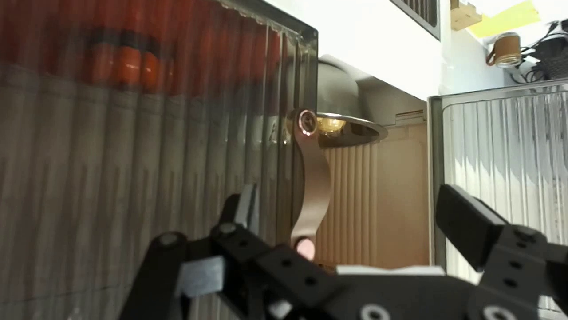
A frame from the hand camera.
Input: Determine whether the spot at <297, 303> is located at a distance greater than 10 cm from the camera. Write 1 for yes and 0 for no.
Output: 0
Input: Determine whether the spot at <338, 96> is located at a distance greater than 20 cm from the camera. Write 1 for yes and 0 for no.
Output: 1
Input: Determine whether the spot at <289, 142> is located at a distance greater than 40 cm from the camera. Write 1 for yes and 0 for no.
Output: 0
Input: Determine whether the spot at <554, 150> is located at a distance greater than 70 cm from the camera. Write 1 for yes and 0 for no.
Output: 0
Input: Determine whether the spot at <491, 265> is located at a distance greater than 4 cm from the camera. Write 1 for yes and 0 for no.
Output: 1
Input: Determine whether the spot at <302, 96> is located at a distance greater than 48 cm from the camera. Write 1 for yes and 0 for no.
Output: 0
